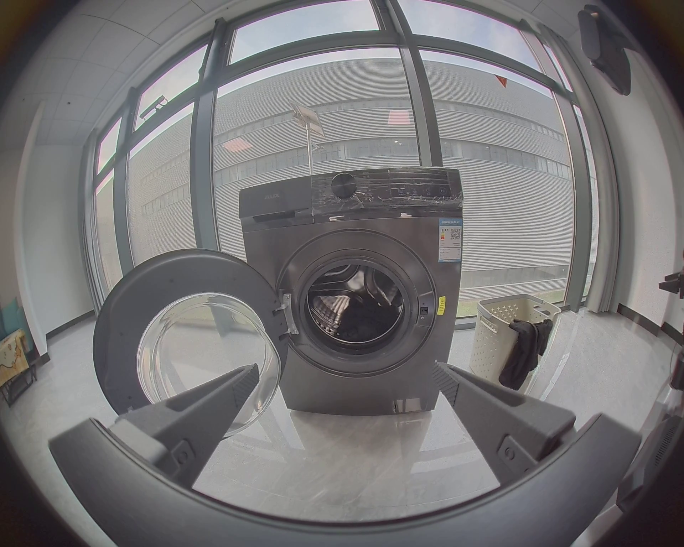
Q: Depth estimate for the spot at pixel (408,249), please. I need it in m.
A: 0.443
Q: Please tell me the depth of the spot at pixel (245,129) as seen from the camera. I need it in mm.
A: 1002
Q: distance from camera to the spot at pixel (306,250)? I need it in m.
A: 0.472
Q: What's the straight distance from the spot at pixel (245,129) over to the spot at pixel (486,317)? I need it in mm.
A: 1778
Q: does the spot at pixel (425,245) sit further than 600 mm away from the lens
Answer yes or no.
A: No.
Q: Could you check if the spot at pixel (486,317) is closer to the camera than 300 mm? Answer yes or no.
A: No.
